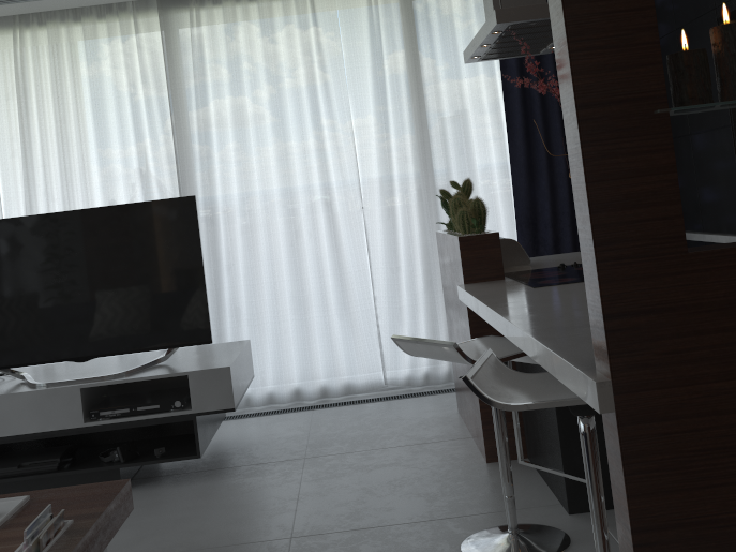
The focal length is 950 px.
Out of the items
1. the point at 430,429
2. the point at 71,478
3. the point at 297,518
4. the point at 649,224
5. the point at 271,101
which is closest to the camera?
the point at 649,224

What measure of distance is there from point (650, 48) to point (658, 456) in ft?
2.52

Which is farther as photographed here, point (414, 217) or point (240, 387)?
point (414, 217)

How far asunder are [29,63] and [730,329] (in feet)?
16.5

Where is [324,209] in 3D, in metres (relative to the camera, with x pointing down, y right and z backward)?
(-0.41, -0.27, -5.80)

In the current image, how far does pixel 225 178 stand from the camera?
18.9 ft

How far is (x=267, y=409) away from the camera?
19.0 ft

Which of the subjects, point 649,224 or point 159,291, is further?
point 159,291

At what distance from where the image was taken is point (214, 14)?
5713mm

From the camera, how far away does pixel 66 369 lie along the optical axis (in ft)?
16.0

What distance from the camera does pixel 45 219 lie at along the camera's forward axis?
443 cm

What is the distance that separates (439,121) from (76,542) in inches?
148

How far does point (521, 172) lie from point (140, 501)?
293 centimetres

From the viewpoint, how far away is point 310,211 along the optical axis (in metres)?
5.78

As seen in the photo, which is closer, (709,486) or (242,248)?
(709,486)

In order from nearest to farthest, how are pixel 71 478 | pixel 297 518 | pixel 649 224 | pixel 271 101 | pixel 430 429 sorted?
pixel 649 224 < pixel 297 518 < pixel 71 478 < pixel 430 429 < pixel 271 101

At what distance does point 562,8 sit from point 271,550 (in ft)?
7.50

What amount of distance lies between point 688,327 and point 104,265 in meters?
3.22

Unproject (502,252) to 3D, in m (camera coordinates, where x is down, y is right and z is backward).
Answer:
(-0.12, 0.66, -4.62)

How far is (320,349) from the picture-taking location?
231 inches

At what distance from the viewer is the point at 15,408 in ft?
14.1

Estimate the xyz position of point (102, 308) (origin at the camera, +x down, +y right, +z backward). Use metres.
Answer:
(0.15, -1.25, -4.47)

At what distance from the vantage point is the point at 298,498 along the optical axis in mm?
3945
